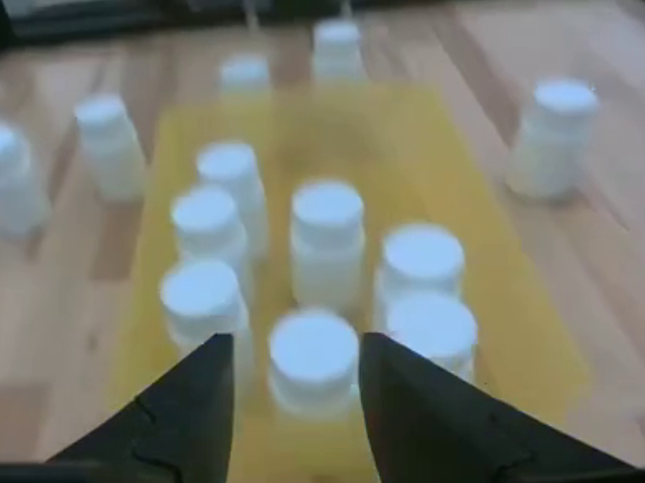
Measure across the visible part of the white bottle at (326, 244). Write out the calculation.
Real span ≈ 3.9 cm
Endpoints: (291, 242), (362, 248)
Span in the image = √((362 − 291)² + (248 − 242)²) = 71 px
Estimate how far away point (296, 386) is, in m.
0.212
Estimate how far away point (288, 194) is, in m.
0.401
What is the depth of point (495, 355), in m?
0.287
